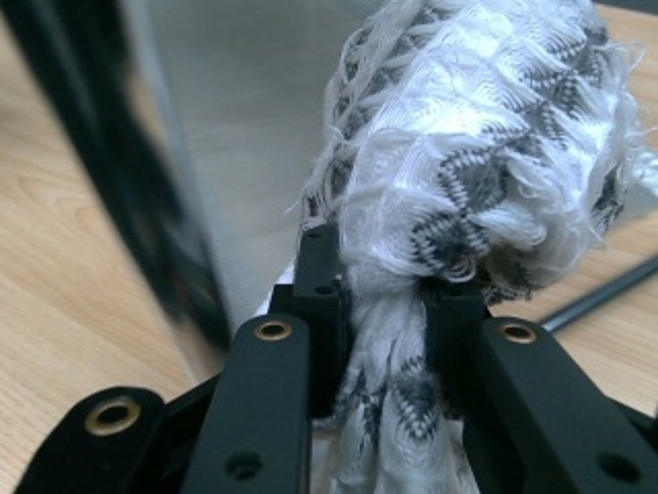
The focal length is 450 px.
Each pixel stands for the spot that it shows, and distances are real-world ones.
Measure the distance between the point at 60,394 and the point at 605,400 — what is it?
0.577 ft

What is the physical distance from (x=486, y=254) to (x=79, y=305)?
0.576 ft

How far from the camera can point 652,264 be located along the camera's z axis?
0.686 feet

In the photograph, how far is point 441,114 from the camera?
0.07m

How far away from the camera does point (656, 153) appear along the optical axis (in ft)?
0.89

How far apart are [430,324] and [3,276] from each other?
20.4 centimetres

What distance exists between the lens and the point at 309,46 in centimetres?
35.9

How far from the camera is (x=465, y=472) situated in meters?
0.08

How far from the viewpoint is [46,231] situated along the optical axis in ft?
0.72

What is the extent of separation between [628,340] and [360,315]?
15.8 centimetres

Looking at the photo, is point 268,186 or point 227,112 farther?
point 227,112

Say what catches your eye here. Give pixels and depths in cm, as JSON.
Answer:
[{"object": "white woven wrapping", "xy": [471, 145], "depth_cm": 7.0}]

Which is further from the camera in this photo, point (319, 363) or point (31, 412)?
point (31, 412)

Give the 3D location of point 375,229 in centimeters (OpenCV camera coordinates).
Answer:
(0.8, -0.3, 7.7)

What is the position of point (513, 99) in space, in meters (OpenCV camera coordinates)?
(0.030, -0.024, 0.072)

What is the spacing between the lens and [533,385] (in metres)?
0.06

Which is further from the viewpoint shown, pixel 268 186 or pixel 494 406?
pixel 268 186

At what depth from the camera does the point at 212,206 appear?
232 mm
